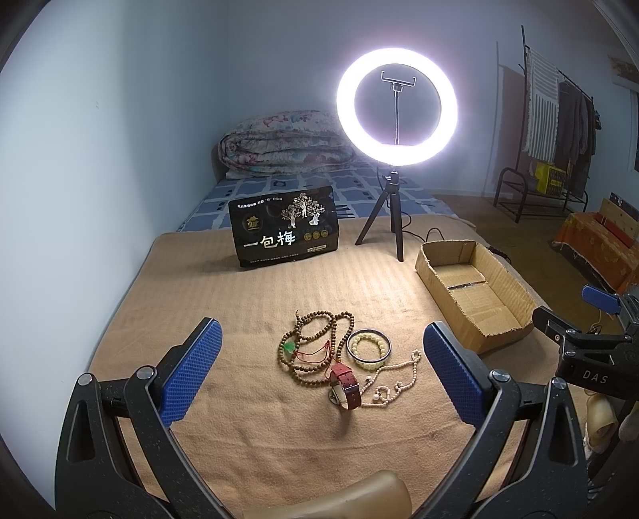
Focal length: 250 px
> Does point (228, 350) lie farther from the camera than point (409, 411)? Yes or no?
yes
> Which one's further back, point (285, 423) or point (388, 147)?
point (388, 147)
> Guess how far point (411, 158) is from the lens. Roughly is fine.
19 inches
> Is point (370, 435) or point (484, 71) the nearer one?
point (370, 435)
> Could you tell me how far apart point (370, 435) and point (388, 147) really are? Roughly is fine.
20 inches
